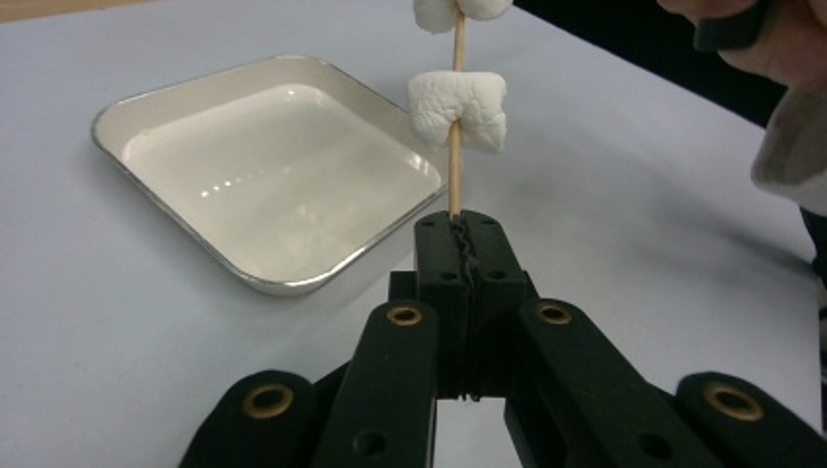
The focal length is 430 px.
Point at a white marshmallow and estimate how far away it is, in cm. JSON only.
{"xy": [451, 96], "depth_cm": 12.4}
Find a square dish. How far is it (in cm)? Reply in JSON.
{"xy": [274, 155], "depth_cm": 24.1}
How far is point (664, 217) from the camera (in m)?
0.29
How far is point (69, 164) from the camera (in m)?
0.21
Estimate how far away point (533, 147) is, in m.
0.31
